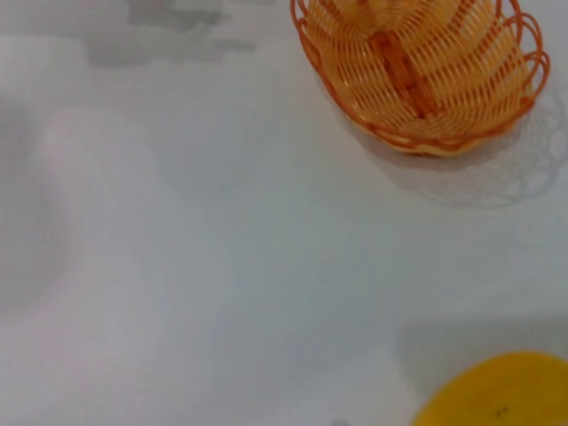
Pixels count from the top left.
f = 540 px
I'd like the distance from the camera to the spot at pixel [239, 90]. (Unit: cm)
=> 36.3
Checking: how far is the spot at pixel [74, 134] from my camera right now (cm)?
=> 35.8
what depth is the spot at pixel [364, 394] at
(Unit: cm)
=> 25.1
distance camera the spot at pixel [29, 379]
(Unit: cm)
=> 27.4
